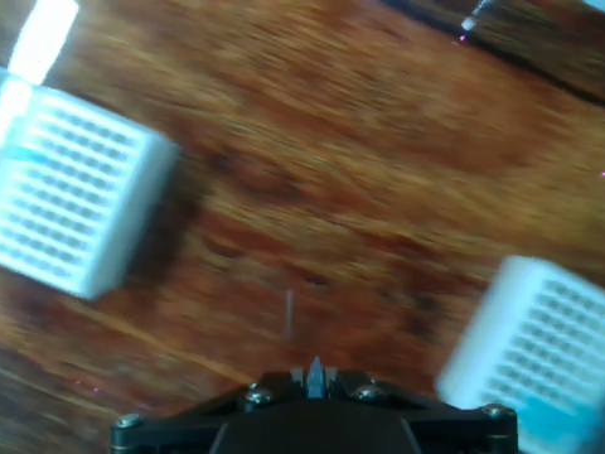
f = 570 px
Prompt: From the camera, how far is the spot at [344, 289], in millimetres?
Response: 431 mm

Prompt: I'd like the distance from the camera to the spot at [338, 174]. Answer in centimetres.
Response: 42.8 cm

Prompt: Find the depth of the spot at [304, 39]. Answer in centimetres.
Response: 42.5 cm

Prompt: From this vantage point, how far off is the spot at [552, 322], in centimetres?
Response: 37.0 cm

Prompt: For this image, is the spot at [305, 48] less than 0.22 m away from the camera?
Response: No

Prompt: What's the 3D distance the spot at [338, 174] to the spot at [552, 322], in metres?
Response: 0.180 m

